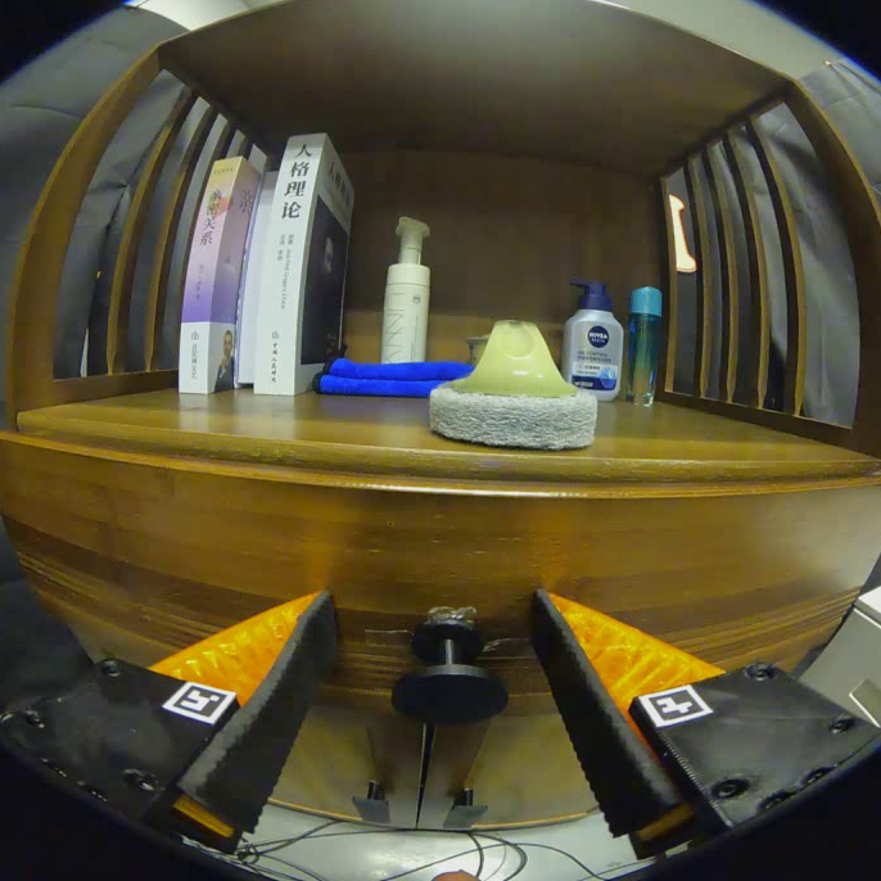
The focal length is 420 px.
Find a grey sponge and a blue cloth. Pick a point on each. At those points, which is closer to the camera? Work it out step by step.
Grey sponge: at (547, 423), depth ≈ 16.2 cm
Blue cloth: at (421, 369), depth ≈ 34.2 cm
Depths: 16.2 < 34.2
Closer: grey sponge
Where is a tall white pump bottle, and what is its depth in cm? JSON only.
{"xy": [411, 275], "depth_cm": 37.4}
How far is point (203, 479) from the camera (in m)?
0.137
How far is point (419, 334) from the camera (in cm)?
38.9
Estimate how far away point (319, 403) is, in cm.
26.5
